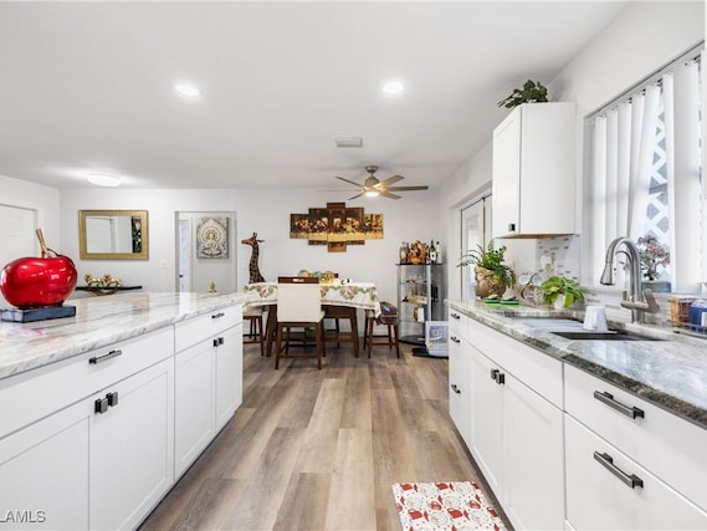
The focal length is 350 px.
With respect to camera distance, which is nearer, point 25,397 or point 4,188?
point 25,397

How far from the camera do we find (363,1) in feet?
5.12

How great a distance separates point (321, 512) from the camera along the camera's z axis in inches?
62.0

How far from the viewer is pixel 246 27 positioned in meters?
1.74

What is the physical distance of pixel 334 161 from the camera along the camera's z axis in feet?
13.1

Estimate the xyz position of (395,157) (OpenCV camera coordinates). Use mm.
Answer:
(466, -1197, 3832)

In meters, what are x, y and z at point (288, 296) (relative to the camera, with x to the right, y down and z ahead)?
(-0.72, 0.35, 3.87)

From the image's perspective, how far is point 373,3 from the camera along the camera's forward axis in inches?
61.7

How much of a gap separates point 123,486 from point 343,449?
1.19 metres

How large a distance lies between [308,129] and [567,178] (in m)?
2.08

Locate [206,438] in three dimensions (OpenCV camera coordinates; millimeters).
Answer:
(-844, 993, 2000)

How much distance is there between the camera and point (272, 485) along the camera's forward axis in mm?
1772

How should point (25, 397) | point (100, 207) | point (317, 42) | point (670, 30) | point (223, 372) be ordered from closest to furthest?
point (25, 397) → point (670, 30) → point (317, 42) → point (223, 372) → point (100, 207)

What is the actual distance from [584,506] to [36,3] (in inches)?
112

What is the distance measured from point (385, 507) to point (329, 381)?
1.84 meters

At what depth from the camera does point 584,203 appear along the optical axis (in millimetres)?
1948

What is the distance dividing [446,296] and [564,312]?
3.40 metres

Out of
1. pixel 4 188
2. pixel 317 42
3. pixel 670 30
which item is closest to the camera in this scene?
pixel 670 30

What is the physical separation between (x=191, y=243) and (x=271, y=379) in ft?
10.4

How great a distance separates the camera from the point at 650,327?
134 centimetres

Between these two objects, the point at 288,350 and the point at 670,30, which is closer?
the point at 670,30

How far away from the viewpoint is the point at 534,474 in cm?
119

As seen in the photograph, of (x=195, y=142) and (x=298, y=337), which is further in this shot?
(x=298, y=337)
